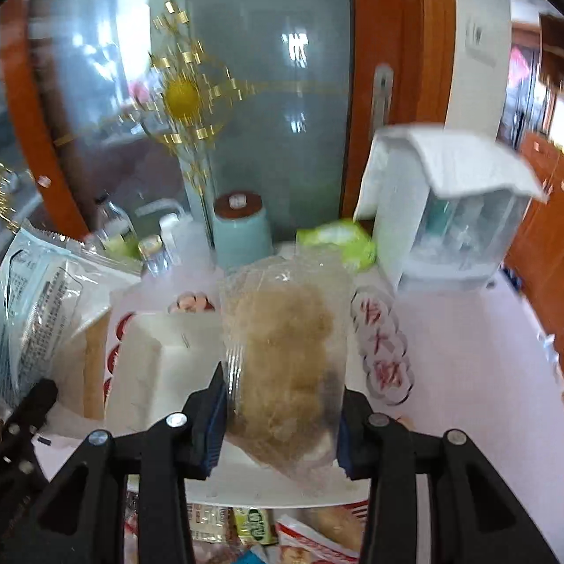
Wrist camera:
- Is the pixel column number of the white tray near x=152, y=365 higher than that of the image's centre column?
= no
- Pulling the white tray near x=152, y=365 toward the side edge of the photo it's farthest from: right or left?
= right
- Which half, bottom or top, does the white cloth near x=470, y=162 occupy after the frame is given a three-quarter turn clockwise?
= top
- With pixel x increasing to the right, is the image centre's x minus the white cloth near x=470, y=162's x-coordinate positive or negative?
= negative
